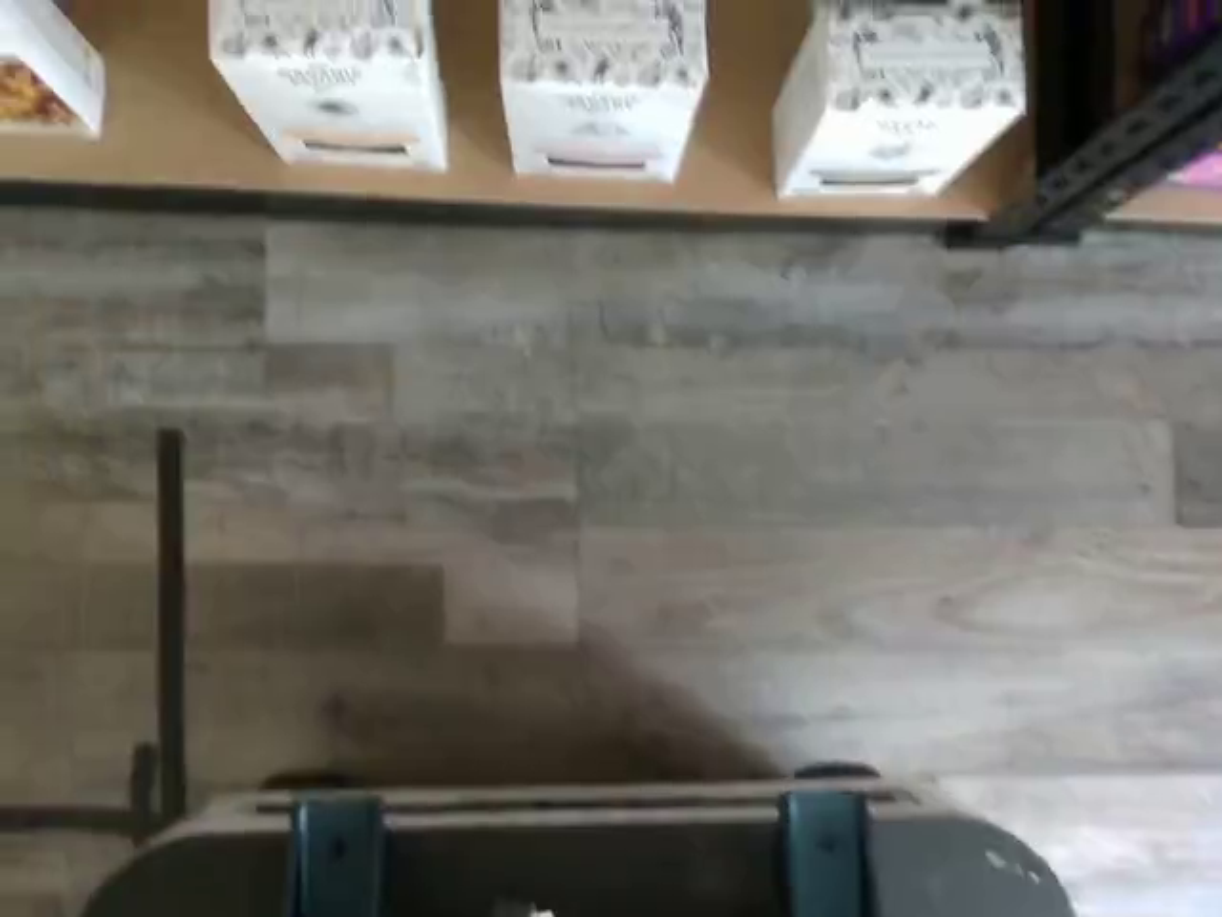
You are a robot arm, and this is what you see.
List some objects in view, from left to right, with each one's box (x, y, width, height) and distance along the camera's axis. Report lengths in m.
- white food box: [0, 0, 105, 138]; 0.758 m
- white food box: [210, 0, 237, 170]; 0.702 m
- white food box: [500, 0, 208, 181]; 0.687 m
- white food box: [773, 0, 254, 197]; 0.687 m

